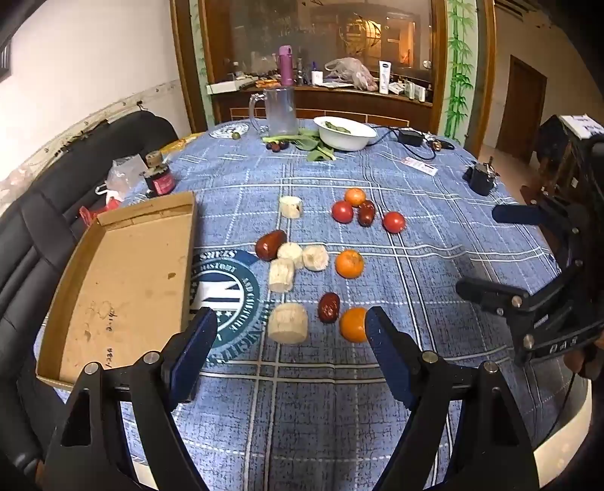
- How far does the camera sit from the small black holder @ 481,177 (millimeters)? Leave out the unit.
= 356
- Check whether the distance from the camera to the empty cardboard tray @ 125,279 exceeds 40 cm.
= no
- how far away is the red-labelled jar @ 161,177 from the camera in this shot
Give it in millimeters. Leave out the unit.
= 390
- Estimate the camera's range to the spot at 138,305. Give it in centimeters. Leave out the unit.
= 22.6
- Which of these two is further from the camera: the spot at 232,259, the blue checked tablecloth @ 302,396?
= spot at 232,259
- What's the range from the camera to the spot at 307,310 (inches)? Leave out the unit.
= 9.1
